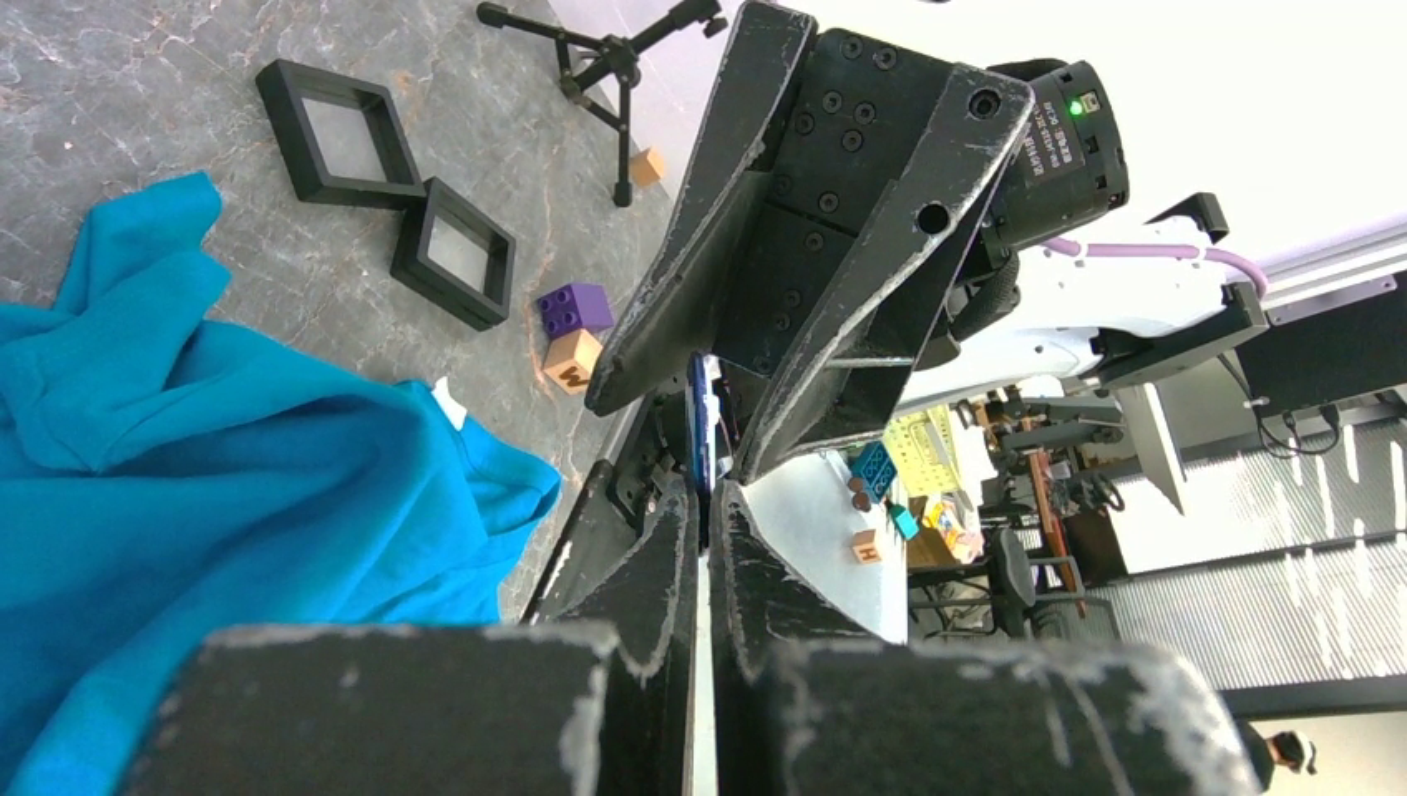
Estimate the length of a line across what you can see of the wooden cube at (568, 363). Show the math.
Actual size ≈ 4.2 cm
Edge pixels: (560, 385), (582, 329)
Apparent size = √((582 - 560)² + (385 - 329)²) = 60 px
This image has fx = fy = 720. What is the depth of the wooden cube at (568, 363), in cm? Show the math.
Depth = focal length × actual size / apparent size = 720 × 4.2 / 60 = 50.4 cm
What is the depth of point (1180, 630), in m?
3.877
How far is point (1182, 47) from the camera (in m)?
0.618
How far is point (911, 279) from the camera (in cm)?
20.0
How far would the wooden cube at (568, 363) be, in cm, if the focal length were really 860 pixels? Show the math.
Depth = focal length × actual size / apparent size = 860 × 4.2 / 60 = 60.2 cm
